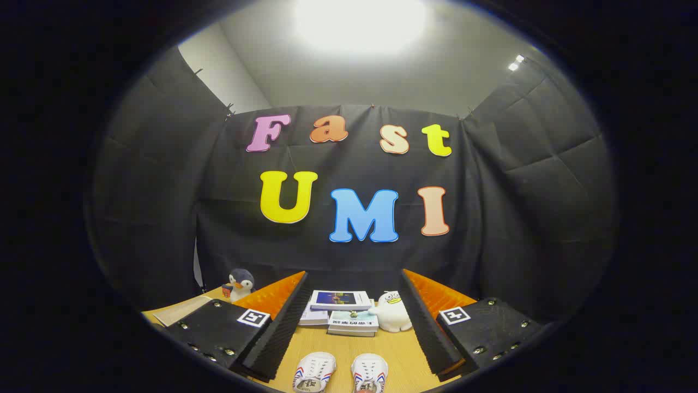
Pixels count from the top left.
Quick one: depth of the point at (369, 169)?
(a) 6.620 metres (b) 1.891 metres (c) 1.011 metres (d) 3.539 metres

c

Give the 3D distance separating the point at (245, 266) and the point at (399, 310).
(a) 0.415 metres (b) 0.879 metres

b

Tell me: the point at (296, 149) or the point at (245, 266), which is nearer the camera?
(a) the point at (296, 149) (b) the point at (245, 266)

b

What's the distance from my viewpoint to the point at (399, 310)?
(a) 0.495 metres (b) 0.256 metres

a

